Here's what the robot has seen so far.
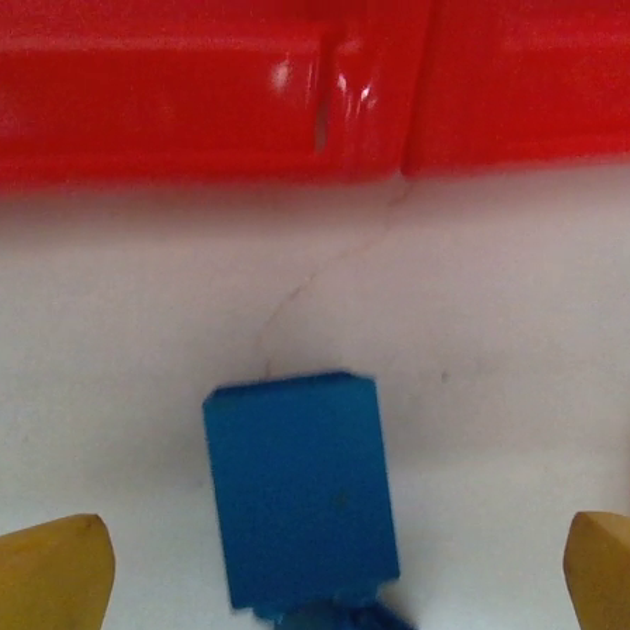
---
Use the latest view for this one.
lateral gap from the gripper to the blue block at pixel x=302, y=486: Left by 0.6 centimeters.
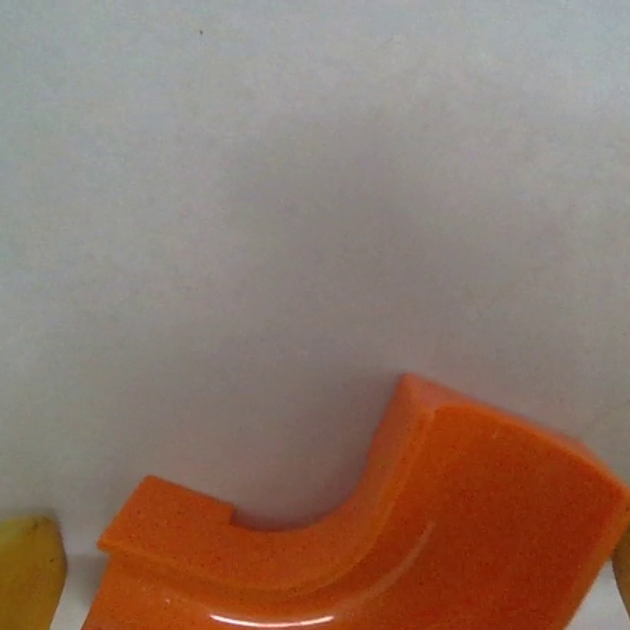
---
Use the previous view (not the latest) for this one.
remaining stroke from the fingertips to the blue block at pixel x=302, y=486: 0.9 centimeters.
